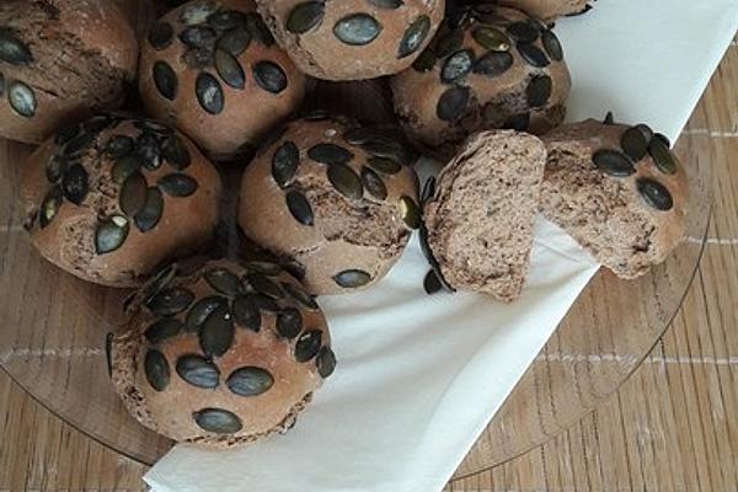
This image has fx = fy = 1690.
Please report the distance between the lens and the round bread roll at x=220, y=353. (Unit: meters) Return JSON.
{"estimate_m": 0.54}

Set the gripper width for the pumpkin seed at x=217, y=332: how wide is it in meters? Return JSON.
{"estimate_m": 0.01}

For my lab report, what is the width of the round bread roll at x=220, y=353 in meters? Return JSON.
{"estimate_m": 0.07}

